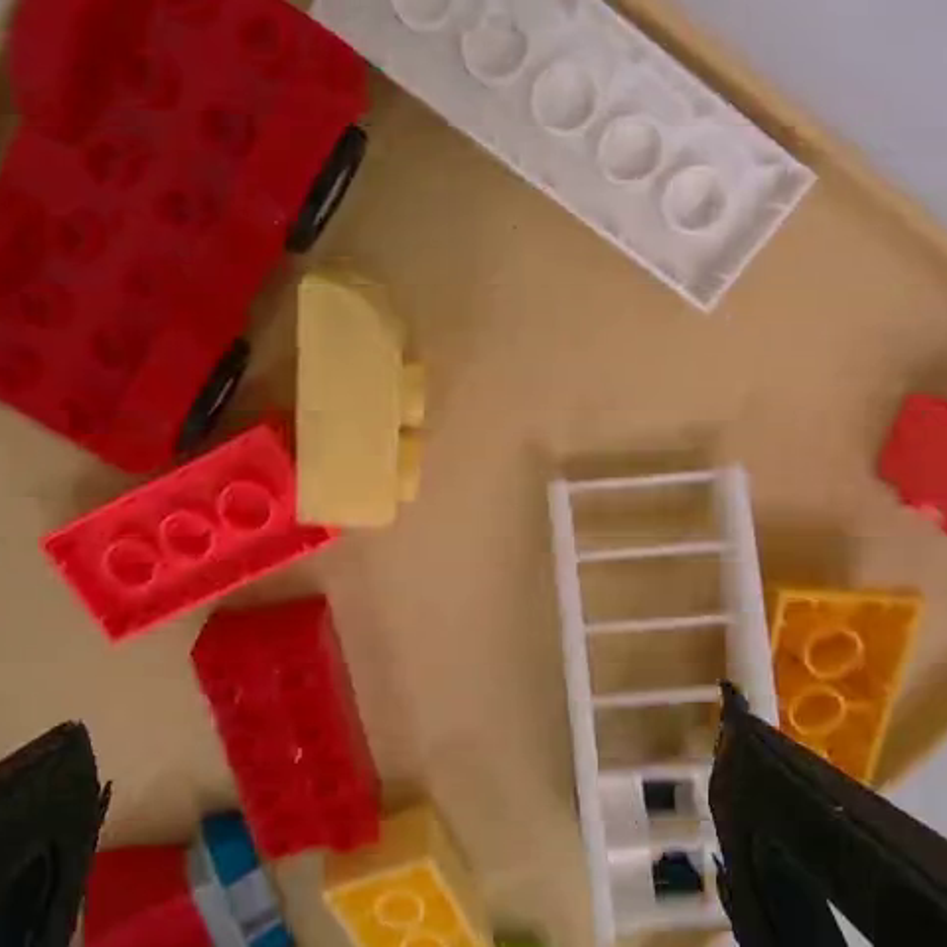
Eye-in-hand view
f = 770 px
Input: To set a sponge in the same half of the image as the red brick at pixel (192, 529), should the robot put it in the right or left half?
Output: left
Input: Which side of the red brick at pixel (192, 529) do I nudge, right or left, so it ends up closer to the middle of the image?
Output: left
